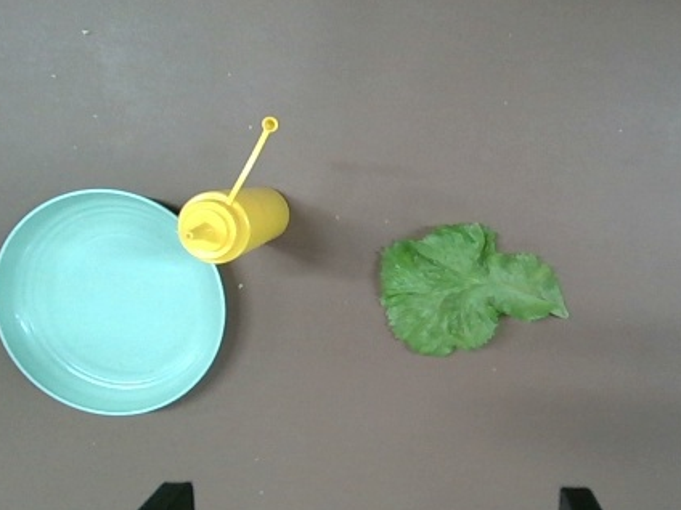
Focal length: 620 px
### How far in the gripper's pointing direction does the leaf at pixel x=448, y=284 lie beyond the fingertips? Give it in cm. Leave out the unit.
38.7

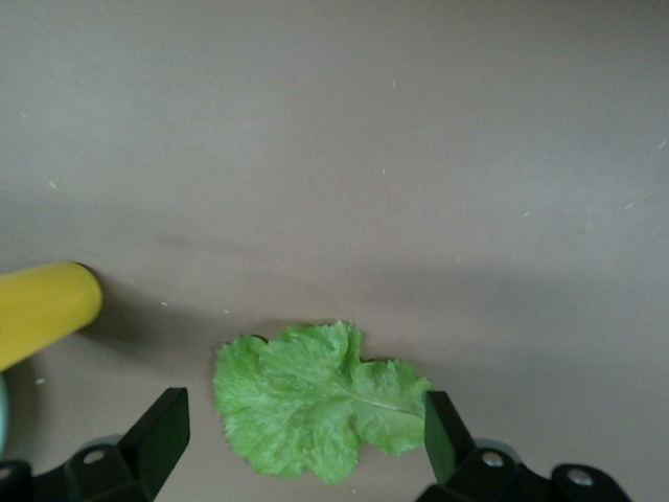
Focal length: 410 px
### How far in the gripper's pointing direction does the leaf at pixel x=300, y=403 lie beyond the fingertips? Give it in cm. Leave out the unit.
11.3

